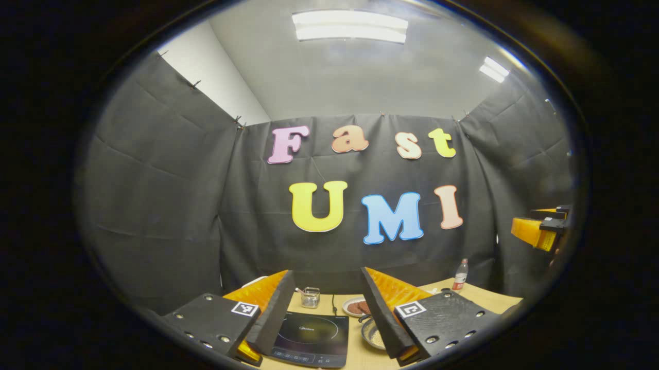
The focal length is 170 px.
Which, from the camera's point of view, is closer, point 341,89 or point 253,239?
point 253,239

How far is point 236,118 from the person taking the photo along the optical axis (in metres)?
1.328

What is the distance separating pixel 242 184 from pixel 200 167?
34.6 cm

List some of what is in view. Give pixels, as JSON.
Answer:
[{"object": "worktop", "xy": [355, 354]}, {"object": "pot", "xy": [371, 333]}, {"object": "induction cooktop", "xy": [313, 336]}]

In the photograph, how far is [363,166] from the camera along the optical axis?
3.394 ft

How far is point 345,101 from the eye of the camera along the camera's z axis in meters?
2.336

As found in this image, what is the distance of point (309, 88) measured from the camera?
83.93 inches

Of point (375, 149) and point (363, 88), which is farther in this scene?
point (363, 88)

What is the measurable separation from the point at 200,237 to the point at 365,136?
134.9 centimetres

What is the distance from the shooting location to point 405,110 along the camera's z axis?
2279 millimetres

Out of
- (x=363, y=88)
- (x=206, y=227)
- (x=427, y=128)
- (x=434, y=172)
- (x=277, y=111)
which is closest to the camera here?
(x=206, y=227)

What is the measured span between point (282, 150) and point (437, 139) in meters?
1.231

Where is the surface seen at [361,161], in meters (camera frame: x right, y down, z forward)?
(0.206, -0.194, 1.051)

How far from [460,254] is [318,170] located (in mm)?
1180

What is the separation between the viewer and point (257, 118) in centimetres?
218.2

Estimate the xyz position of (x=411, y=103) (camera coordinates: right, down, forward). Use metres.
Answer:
(1.339, -1.565, 2.120)

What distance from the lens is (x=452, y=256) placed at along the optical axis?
2.517 ft

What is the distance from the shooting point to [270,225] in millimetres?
942
